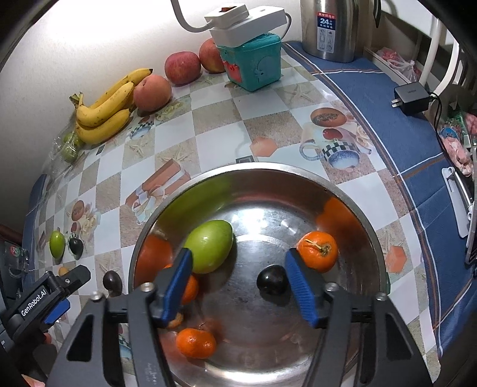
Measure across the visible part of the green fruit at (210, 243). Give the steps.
Physical size: about 4.0 cm
Edges: (203, 223), (218, 266)
Size in pixels = sqrt((218 - 203)^2 + (266 - 223)^2) = 46 px
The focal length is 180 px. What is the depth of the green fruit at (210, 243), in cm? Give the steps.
Distance = focal length * physical size / size in pixels = 180 * 4.0 / 46 = 15.7 cm
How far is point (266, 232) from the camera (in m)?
0.175
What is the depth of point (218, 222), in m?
0.161
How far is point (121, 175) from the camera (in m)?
0.245
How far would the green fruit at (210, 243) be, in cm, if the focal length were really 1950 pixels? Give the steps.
Distance = focal length * physical size / size in pixels = 1950 * 4.0 / 46 = 169.6 cm
